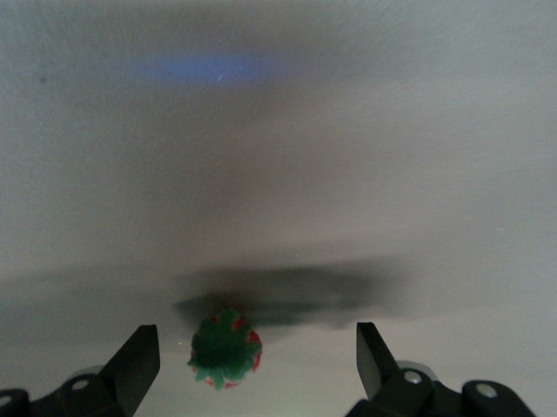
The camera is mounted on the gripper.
How far are the pincers' tips from the strawberry?
About 2.2 centimeters from the strawberry.

